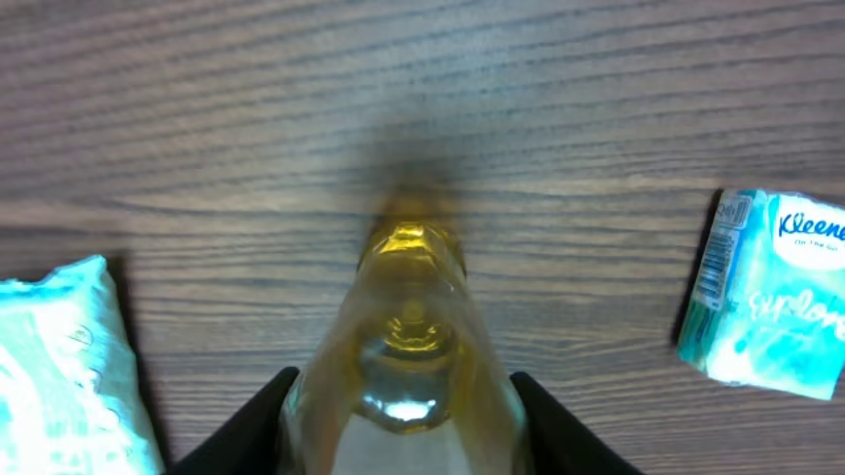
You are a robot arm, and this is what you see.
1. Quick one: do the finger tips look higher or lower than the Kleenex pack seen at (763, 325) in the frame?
lower
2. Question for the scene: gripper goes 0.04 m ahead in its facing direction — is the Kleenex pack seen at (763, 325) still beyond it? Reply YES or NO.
YES
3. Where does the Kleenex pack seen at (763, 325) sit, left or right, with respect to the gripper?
right
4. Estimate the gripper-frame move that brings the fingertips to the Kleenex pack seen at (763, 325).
right: 0.133 m; down: 0.028 m; forward: 0.063 m
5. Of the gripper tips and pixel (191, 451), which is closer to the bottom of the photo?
pixel (191, 451)
